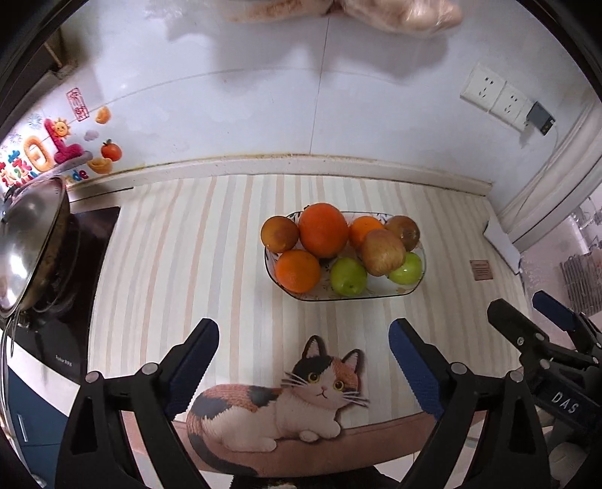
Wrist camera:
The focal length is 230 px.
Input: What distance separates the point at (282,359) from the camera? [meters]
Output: 0.313
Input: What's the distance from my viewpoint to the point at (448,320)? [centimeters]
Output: 35.3
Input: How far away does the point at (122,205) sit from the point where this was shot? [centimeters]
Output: 41.1
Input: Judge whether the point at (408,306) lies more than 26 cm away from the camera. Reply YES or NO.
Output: YES
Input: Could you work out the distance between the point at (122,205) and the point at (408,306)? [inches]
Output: 25.1
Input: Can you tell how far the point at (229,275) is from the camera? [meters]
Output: 0.365
